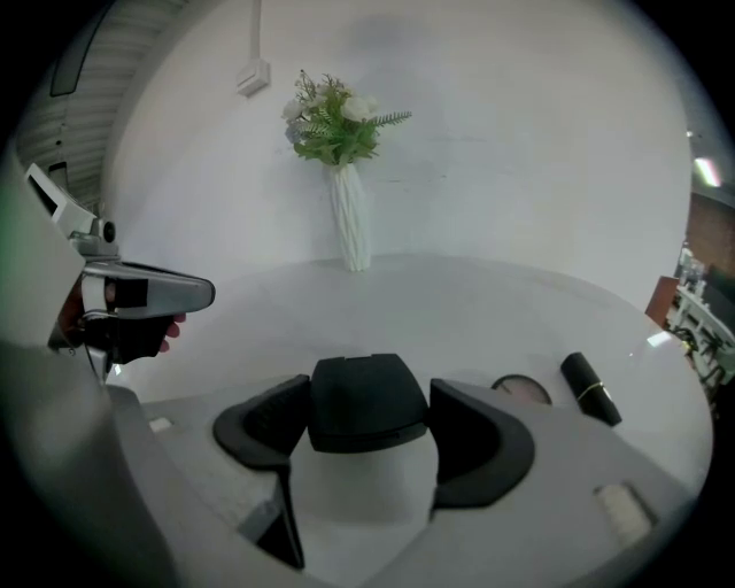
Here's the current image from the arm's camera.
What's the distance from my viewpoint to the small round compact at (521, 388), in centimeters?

9.1 cm

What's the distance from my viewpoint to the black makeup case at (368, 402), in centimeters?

9.8 cm

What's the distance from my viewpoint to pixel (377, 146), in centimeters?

32.1 cm

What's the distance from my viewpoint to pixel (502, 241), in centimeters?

36.0 cm

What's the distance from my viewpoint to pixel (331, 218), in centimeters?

42.0 cm

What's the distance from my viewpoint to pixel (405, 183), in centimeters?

35.0 cm

